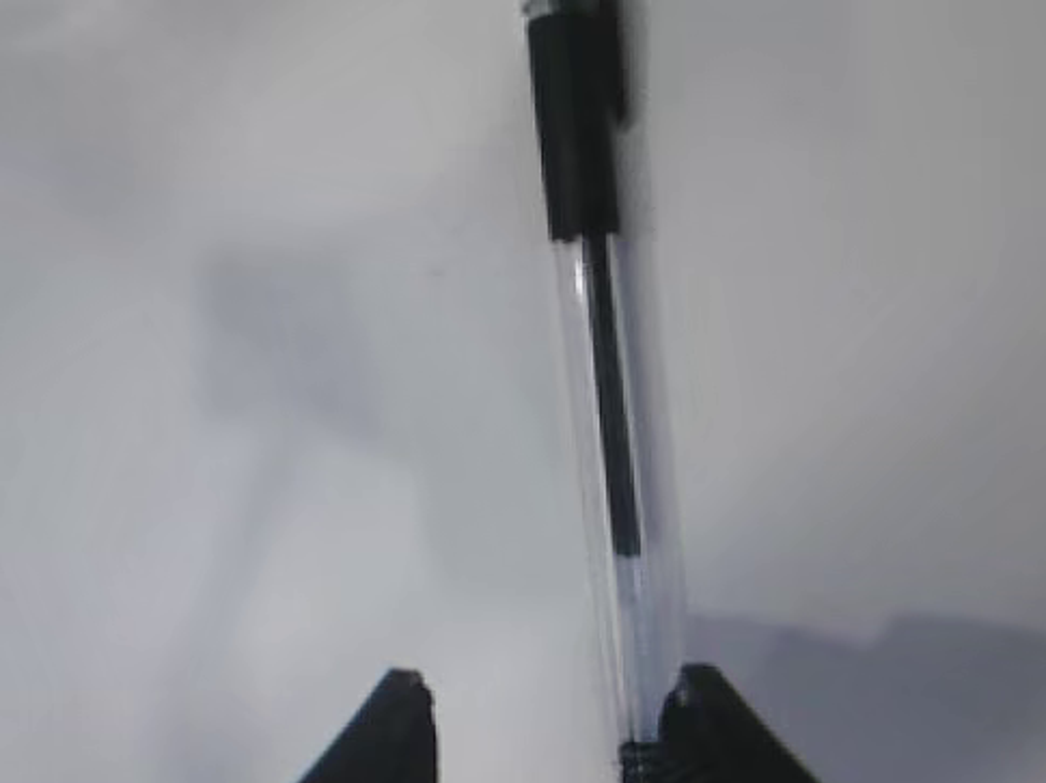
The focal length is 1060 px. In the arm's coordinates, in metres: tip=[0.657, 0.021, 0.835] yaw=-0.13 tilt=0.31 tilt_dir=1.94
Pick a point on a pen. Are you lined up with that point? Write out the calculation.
Pen: at (602, 410)
Spot straight below the gripper: (576, 606)
Offset right in the image ≈ 0.003 m
Offset up in the image ≈ 0.029 m
Image right, in the arm's axes = (cos(yaw), sin(yaw)) = (cos(-0.13), sin(-0.13)) = (0.992, -0.130)
Image up, in the arm's axes = (-sin(yaw), cos(yaw)) = (0.130, 0.992)
Move = offset right * image right + offset up * image up = 0.003 * (0.992, -0.130) + 0.029 * (0.130, 0.992) = (0.007, 0.028) m
Target = tip + move = (0.657, 0.021) + (0.007, 0.028) = (0.664, 0.049) m
Length of the move = sqrt(0.007^2 + 0.028^2) = 0.029 m
Lined up (within 0.02 m)? 0.029 >= 0.02, so no
